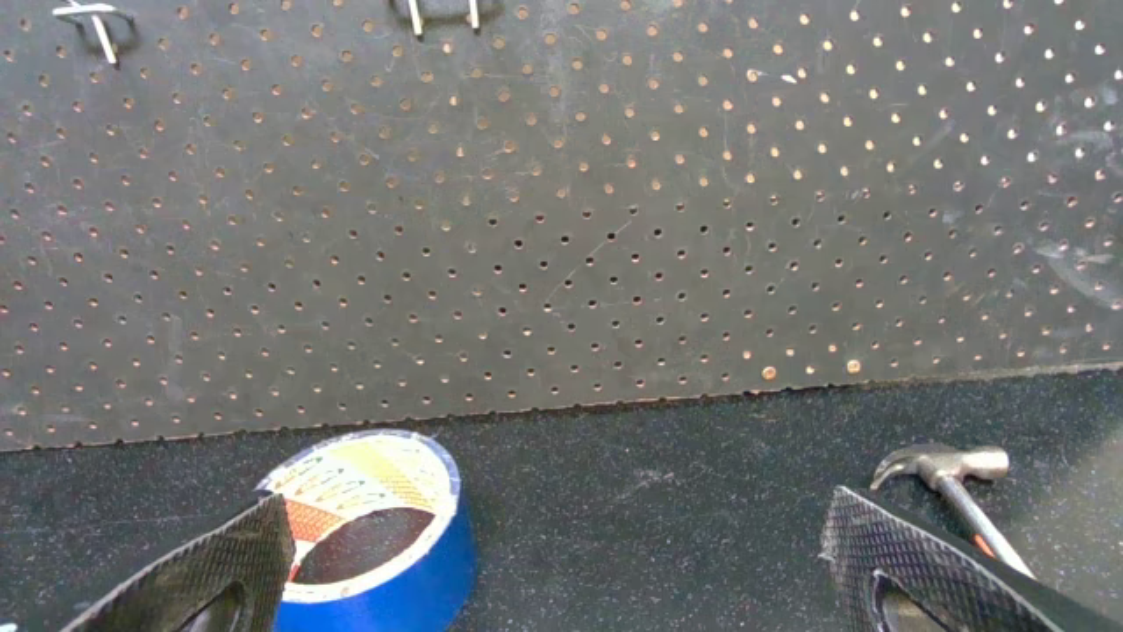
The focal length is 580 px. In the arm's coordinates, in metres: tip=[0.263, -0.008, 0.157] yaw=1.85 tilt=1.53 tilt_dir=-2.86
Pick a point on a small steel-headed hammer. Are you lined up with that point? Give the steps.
Small steel-headed hammer: at (939, 473)
Going straight down, the gripper lands: below the picture
Gap right in the picture: about 0.172 m
Gap up in the picture: about 0.132 m
Picture right, in the arm's axes = (cos(yaw), sin(yaw)) = (cos(1.85), sin(1.85)) = (-0.276, 0.961)
Picture up, in the arm's axes = (-sin(yaw), cos(yaw)) = (-0.961, -0.276)
Move = gap right * picture right + gap up * picture up = 0.172 * (-0.276, 0.961) + 0.132 * (-0.961, -0.276) = (-0.174, 0.129) m
New position = tip + move = (0.263, -0.008) + (-0.174, 0.129) = (0.089, 0.121) m
Length of the move = sqrt((-0.174)^2 + 0.129^2) = 0.217 m
Lined up (within 0.02 m)? 0.217 >= 0.02, so no
